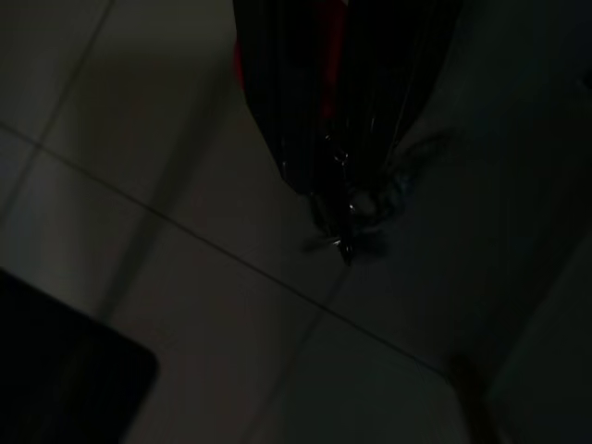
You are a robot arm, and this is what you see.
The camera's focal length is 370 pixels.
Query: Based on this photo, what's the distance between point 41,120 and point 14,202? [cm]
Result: They're about 16.9cm apart.
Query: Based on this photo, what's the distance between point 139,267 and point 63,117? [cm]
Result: They're about 31.3cm apart.
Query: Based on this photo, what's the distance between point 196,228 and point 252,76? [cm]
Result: They're about 63.7cm apart.
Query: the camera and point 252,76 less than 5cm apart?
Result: No.
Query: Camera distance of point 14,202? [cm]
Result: Somewhere near 70.9cm.
